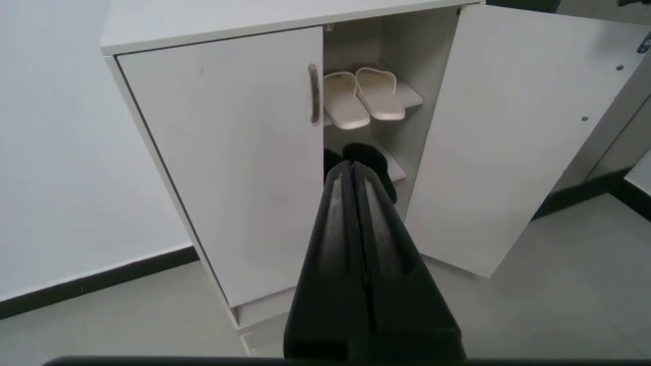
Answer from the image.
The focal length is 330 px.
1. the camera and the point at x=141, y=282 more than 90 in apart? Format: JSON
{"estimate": false}
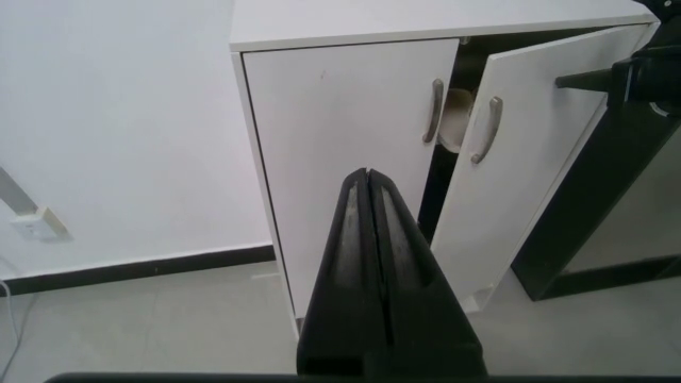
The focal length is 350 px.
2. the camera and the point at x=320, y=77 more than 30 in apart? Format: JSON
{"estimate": false}
